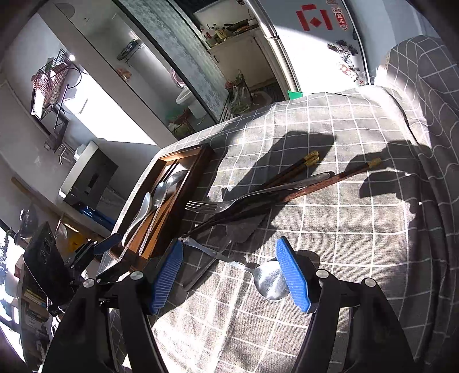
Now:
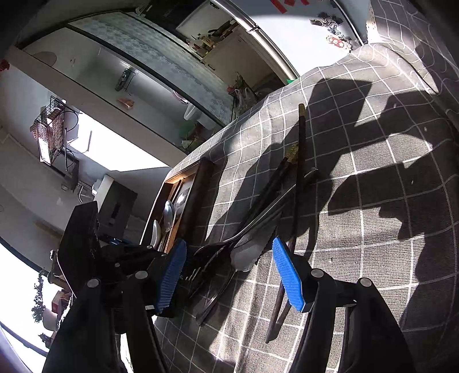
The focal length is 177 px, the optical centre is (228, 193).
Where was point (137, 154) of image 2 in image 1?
[128, 127]
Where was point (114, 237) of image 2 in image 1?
[87, 205]
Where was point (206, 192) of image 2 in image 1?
[203, 174]
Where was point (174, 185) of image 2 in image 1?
[168, 163]
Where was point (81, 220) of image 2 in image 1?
moved
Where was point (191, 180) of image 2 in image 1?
[188, 161]
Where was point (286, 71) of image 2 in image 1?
[290, 82]
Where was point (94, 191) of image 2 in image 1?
[76, 156]
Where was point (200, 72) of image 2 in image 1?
[205, 61]
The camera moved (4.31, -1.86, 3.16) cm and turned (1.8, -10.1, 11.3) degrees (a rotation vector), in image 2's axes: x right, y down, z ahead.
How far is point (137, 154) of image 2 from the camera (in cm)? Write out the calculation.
Same point in image 1: (128, 127)
Lens distortion: too large to triangulate
Depth by eye ≈ 73.0 cm
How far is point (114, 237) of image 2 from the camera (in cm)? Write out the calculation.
Same point in image 1: (87, 205)
Lens distortion: too large to triangulate
Depth by eye ≈ 82.9 cm
